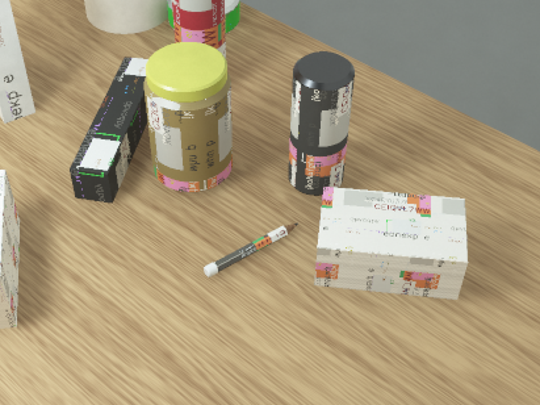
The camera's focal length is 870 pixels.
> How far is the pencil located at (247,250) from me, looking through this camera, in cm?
~78 cm.
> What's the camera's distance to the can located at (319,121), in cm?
~77 cm.
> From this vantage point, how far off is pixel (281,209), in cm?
~83 cm.
